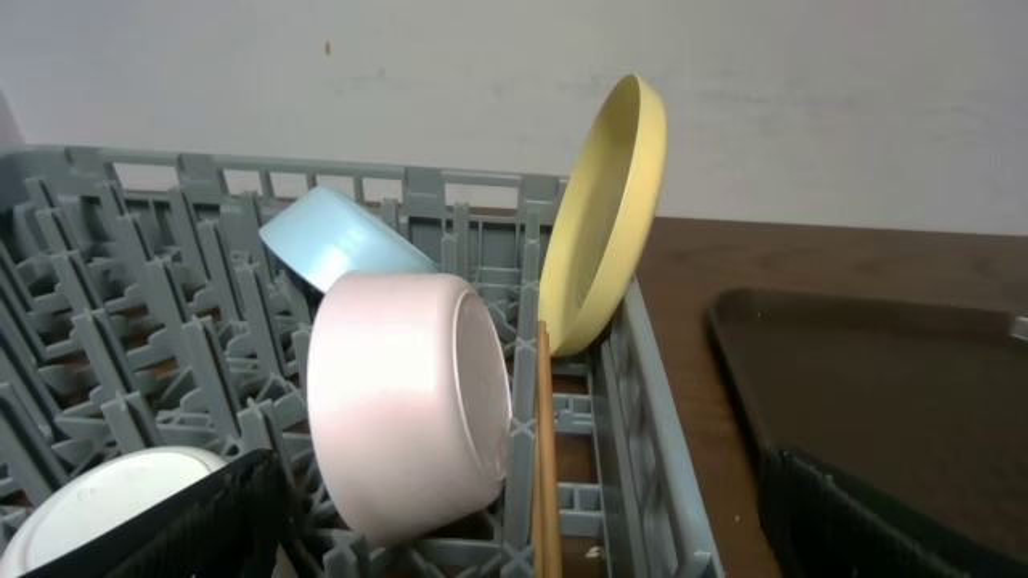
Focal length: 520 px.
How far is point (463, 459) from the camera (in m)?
0.183
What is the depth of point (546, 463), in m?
0.246
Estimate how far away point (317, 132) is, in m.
0.566
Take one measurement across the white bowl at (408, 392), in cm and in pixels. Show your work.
Physical span: about 10.2 cm
Edge pixels: (408, 273), (408, 538)
Apparent span = 538 - 273 = 265 px
